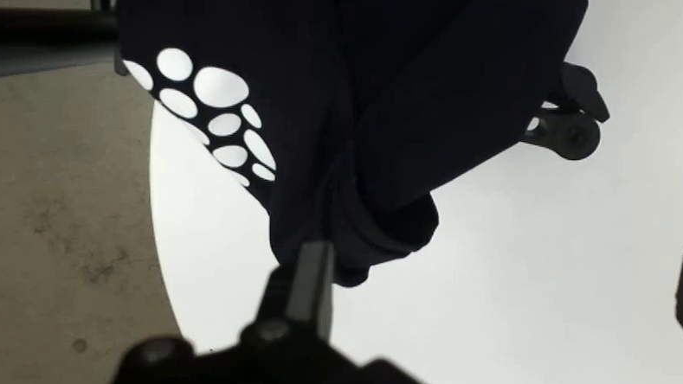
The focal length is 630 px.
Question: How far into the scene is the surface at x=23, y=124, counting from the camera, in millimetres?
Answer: About 1402 millimetres

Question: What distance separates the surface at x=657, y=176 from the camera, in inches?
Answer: About 22.4 inches

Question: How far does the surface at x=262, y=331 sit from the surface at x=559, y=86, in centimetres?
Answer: About 25.3 centimetres

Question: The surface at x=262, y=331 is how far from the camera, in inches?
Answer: About 4.6 inches

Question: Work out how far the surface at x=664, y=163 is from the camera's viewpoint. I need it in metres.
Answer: About 0.566 metres

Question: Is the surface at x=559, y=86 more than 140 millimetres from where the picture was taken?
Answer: Yes

